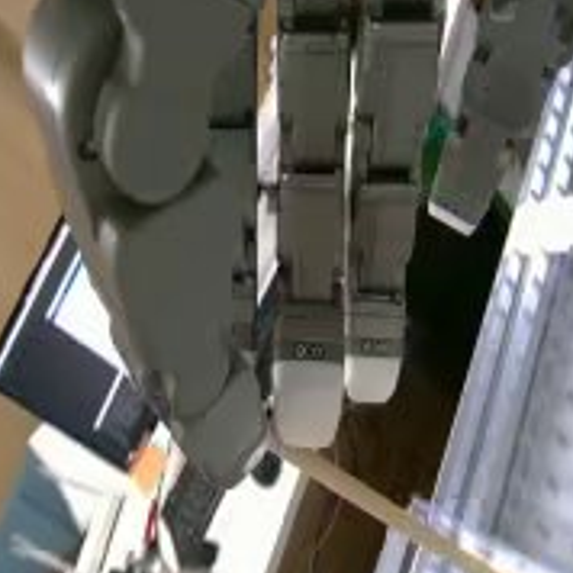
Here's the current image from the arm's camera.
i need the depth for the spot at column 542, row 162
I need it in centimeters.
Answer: 43.0
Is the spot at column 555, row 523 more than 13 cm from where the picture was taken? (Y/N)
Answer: Y
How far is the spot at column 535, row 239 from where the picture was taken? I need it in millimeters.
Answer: 401
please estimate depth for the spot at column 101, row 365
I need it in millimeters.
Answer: 887
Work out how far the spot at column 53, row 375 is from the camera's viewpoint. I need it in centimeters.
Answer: 86.0
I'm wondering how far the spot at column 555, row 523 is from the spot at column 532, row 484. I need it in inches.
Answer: 1.0
